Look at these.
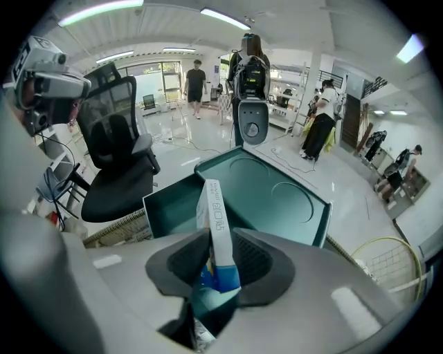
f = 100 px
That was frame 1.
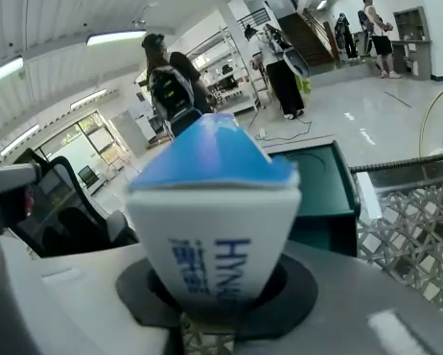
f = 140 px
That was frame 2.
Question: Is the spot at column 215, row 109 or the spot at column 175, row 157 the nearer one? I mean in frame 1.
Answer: The nearer to the camera, of the spot at column 215, row 109 and the spot at column 175, row 157, is the spot at column 175, row 157.

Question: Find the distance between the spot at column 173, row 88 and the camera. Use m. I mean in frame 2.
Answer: The spot at column 173, row 88 sits 0.98m from the camera.

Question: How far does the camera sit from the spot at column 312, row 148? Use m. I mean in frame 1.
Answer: The camera is separated from the spot at column 312, row 148 by 1.47m.

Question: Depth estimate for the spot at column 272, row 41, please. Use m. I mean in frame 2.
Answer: The spot at column 272, row 41 has a depth from the camera of 1.19m.

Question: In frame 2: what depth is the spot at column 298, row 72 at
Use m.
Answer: From where the picture was taken, the spot at column 298, row 72 is about 1.33m away.

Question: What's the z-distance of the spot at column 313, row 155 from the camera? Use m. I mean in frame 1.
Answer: The z-distance from the camera to the spot at column 313, row 155 is 1.52m.

